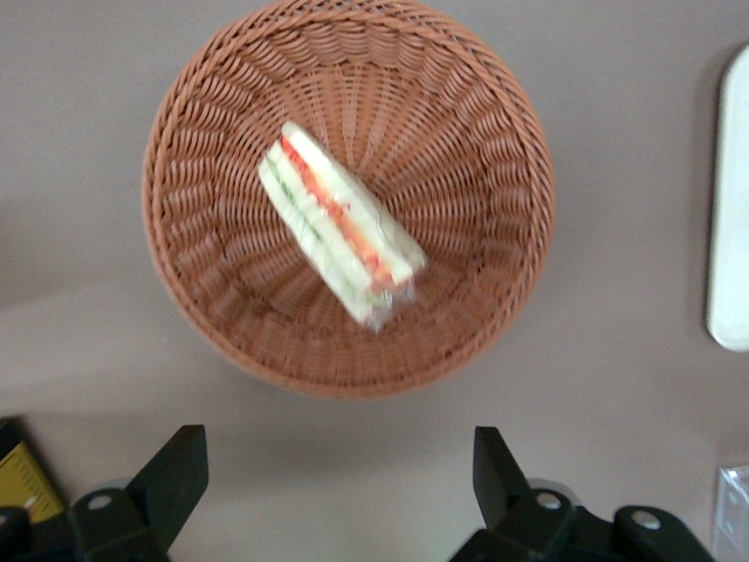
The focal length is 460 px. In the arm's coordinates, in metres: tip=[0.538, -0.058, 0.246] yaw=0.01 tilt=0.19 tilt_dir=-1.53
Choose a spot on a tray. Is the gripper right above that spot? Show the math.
Tray: pixel (728, 199)
Spot straight below the gripper: (354, 307)
Gap right in the picture ≈ 0.307 m
Gap up in the picture ≈ 0.041 m
Picture right, in the arm's axes = (cos(yaw), sin(yaw)) = (cos(0.01), sin(0.01)) = (1.000, 0.010)
Picture up, in the arm's axes = (-sin(yaw), cos(yaw)) = (-0.010, 1.000)
Move = gap right × picture right + gap up × picture up = 0.307 × (1.000, 0.010) + 0.041 × (-0.010, 1.000) = (0.307, 0.044) m
Goal = tip + move = (0.538, -0.058) + (0.307, 0.044) = (0.845, -0.014) m
Distance to move = √(0.307² + 0.044²) = 0.310 m
Lined up (within 0.02 m)? 0.310 ≥ 0.02, so no
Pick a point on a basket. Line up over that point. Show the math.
Basket: pixel (492, 305)
Spot straight below the gripper: (354, 307)
Gap right in the picture ≈ 0.105 m
Gap up in the picture ≈ -0.032 m
Picture right, in the arm's axes = (cos(yaw), sin(yaw)) = (cos(0.01), sin(0.01)) = (1.000, 0.010)
Picture up, in the arm's axes = (-sin(yaw), cos(yaw)) = (-0.010, 1.000)
Move = gap right × picture right + gap up × picture up = 0.105 × (1.000, 0.010) + (-0.032) × (-0.010, 1.000) = (0.105, -0.031) m
Goal = tip + move = (0.538, -0.058) + (0.105, -0.031) = (0.643, -0.089) m
Distance to move = √(0.105² + (-0.031)²) = 0.109 m
Lined up already (within 0.02 m)? 0.109 ≥ 0.02, so no
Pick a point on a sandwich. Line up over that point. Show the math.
Sandwich: pixel (341, 223)
Spot straight below the gripper: (354, 307)
Gap right in the picture ≈ -0.009 m
Gap up in the picture ≈ 0.045 m
Picture right, in the arm's axes = (cos(yaw), sin(yaw)) = (cos(0.01), sin(0.01)) = (1.000, 0.010)
Picture up, in the arm's axes = (-sin(yaw), cos(yaw)) = (-0.010, 1.000)
Move = gap right × picture right + gap up × picture up = -0.009 × (1.000, 0.010) + 0.045 × (-0.010, 1.000) = (-0.009, 0.045) m
Goal = tip + move = (0.538, -0.058) + (-0.009, 0.045) = (0.529, -0.013) m
Distance to move = √((-0.009)² + 0.045²) = 0.046 m
Lined up already (within 0.02 m)? 0.046 ≥ 0.02, so no
